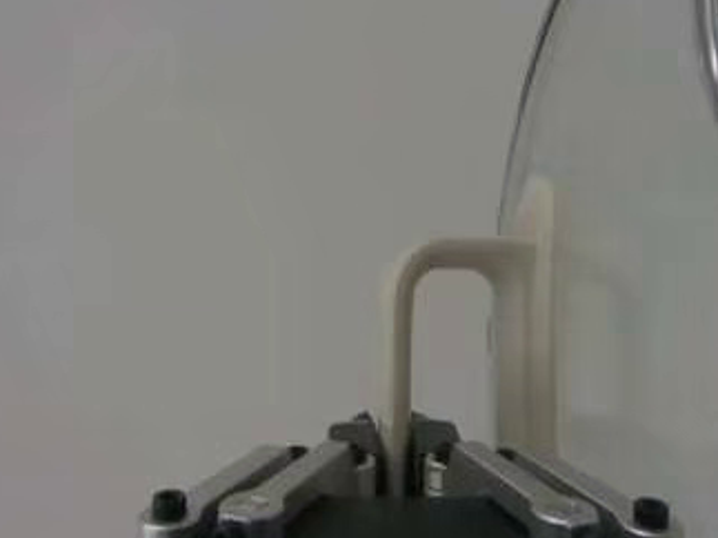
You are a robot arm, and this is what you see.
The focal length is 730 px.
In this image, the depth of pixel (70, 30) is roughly 564 millimeters.
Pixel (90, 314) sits 567 millimeters from the camera.
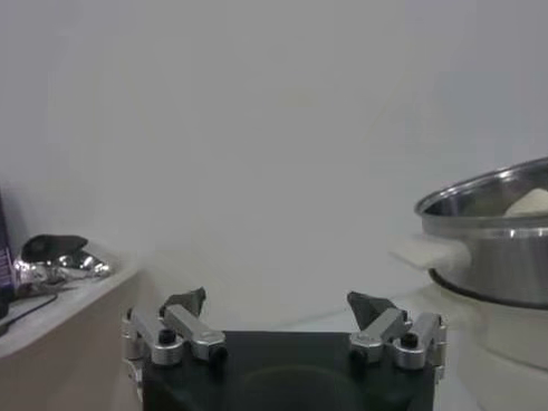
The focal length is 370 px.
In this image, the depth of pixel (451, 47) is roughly 648 millimeters.
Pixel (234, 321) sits 736 millimeters from the camera.
